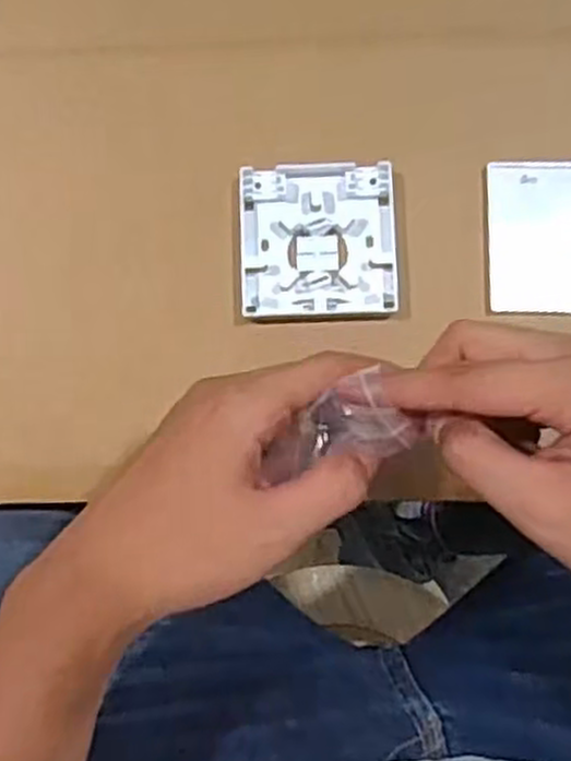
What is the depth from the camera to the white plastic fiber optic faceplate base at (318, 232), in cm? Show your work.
Opposite edges: (238, 241), (397, 241)
Actual span across the line of sight: about 9.1 cm
Span in the image = 397 - 238 = 159 px
Focal length: about 850 px
Depth = focal length * actual span / span in the image = 850 * 9.1 / 159 = 48.6 cm
